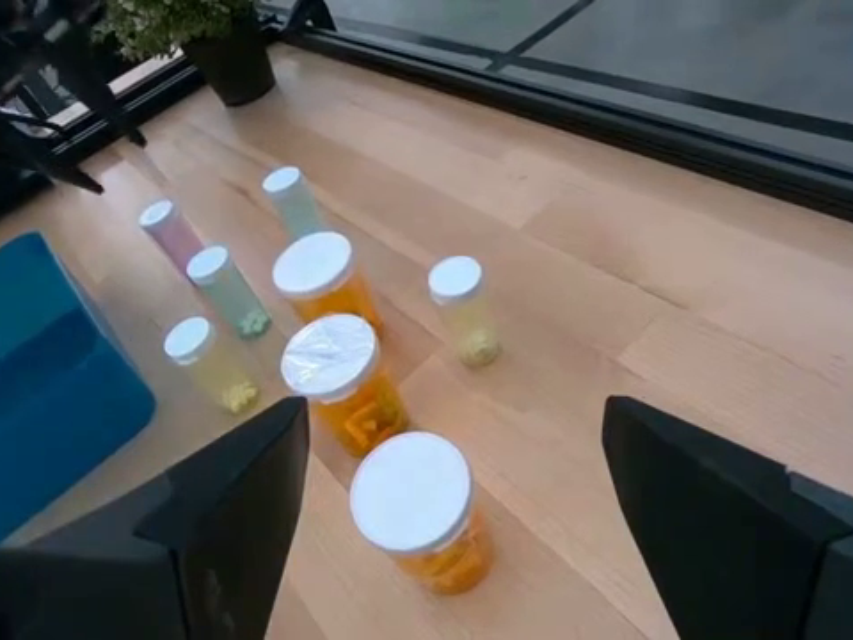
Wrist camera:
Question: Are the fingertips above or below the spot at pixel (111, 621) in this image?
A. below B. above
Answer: B.

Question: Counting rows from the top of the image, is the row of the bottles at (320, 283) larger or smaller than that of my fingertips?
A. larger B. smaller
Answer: B.

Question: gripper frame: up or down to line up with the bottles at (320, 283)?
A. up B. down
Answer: B.

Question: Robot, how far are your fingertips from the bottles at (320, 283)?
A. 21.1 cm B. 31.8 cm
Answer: A.

